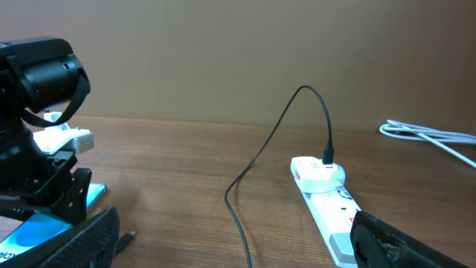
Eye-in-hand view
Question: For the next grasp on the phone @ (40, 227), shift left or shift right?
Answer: I'm going with left.

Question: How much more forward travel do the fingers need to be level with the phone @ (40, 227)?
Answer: Still 6.1in.

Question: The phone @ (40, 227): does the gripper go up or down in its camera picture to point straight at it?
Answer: Camera frame says down.

